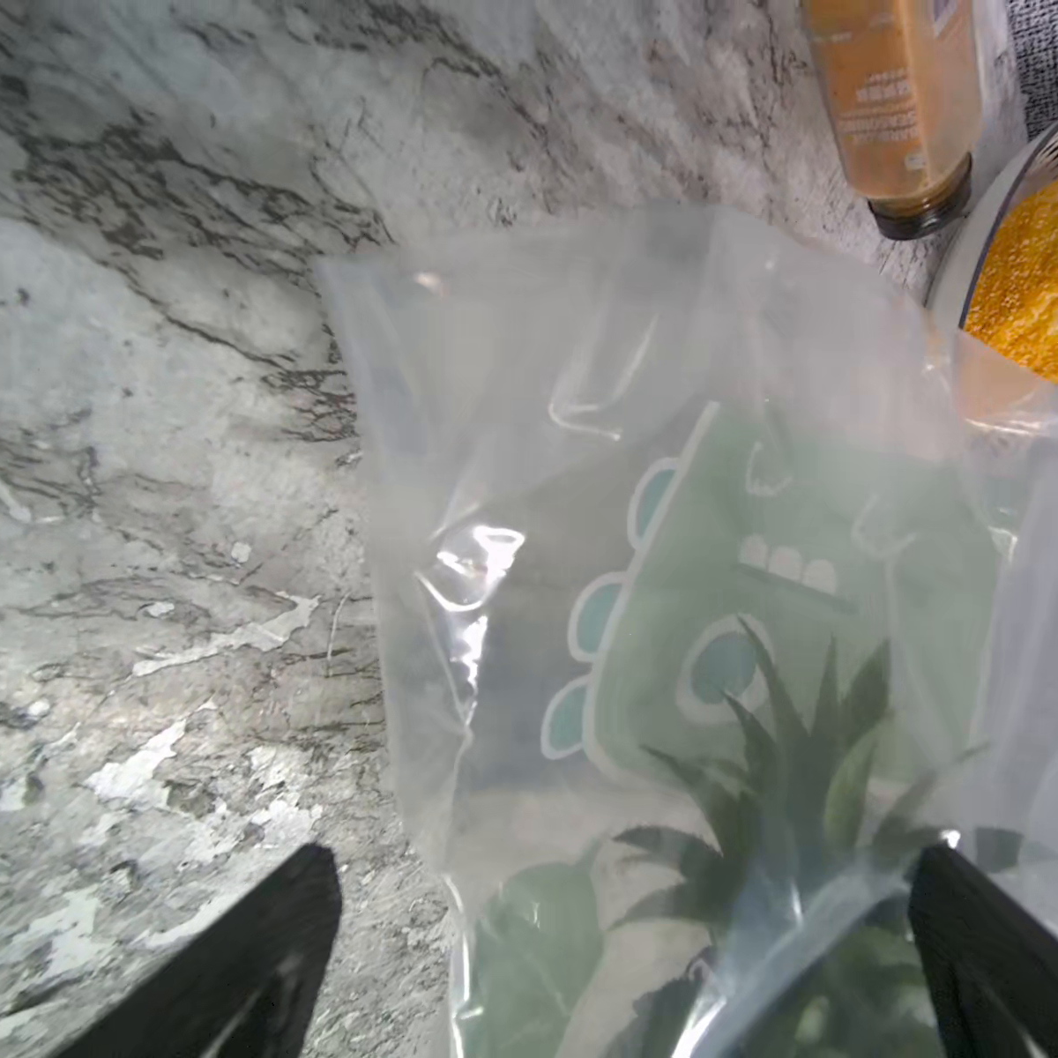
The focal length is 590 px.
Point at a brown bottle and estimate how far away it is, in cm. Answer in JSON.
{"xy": [892, 49], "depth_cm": 21.3}
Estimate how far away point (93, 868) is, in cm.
17.3
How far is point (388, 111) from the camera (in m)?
0.152
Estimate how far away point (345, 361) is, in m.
0.167
